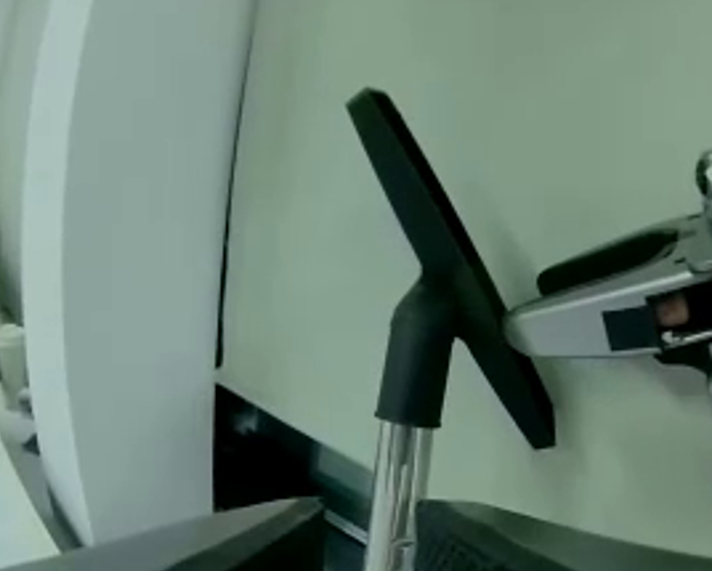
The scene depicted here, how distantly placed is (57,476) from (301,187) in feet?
1.616

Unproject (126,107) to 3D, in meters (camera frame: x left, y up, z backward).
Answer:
(0.226, 0.176, -0.351)

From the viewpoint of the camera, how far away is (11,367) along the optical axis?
77.0cm

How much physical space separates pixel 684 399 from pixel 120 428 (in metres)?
0.533

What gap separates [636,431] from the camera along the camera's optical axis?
23.3 cm

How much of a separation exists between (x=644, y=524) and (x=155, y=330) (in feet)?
1.631

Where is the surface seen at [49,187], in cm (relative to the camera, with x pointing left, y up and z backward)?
(30.8, 10.1, -34.7)

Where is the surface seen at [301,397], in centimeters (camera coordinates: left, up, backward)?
(5.8, -11.7, -40.9)

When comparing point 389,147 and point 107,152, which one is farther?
point 107,152

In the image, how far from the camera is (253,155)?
429 mm

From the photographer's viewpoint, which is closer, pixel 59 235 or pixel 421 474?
pixel 421 474

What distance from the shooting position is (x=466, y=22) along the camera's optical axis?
0.932 ft

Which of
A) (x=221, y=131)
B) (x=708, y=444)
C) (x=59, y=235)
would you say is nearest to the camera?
(x=708, y=444)

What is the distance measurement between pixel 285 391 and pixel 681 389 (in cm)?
36.2

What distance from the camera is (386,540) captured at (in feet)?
0.642

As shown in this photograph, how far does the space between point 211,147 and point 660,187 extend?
0.427m

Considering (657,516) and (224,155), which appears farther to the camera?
(224,155)

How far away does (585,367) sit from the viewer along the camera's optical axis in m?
0.252

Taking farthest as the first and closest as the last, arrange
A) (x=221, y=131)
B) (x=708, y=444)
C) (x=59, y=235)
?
(x=221, y=131) → (x=59, y=235) → (x=708, y=444)

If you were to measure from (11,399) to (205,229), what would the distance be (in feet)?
2.579

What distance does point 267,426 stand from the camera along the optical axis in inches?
30.22

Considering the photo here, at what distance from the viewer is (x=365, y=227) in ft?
1.154

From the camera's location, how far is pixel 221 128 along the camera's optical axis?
435mm
